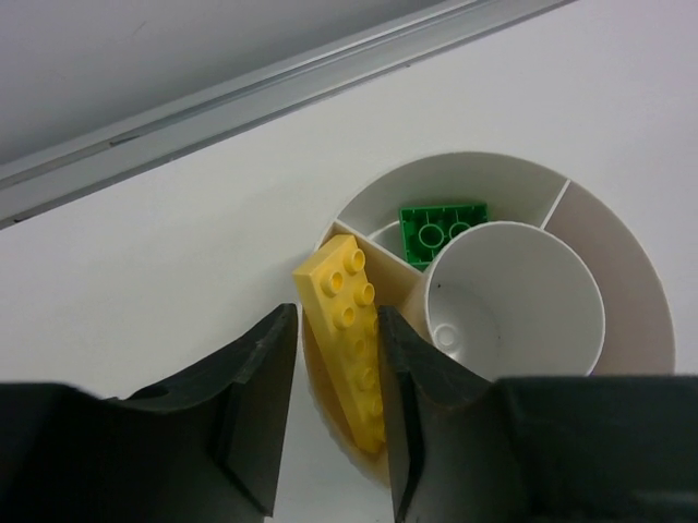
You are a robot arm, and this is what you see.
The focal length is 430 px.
[request] When a scanner sweeps this picture from top to bottom, does it reach the metal rail at column 273, row 93 earlier than the yellow brick at column 347, row 327?
[reply] yes
[request] Swiping the metal rail at column 273, row 93 toward the gripper: right or left, from the camera's view?
[reply] right
[request] With a left-right mirroring error, which side of the gripper would the metal rail at column 273, row 93 show up on in the camera image, right or left?
[reply] right
